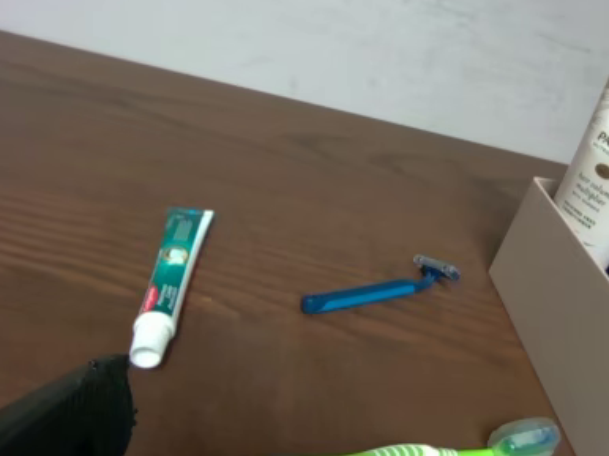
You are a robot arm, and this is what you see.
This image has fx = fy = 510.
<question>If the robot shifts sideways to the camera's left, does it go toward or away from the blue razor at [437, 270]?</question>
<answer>away from</answer>
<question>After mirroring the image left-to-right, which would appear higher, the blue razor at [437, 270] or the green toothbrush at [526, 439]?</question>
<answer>the blue razor</answer>
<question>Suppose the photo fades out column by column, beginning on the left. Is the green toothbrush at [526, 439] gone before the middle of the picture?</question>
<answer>no</answer>
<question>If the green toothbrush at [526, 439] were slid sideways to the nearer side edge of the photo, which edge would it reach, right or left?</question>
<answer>right</answer>
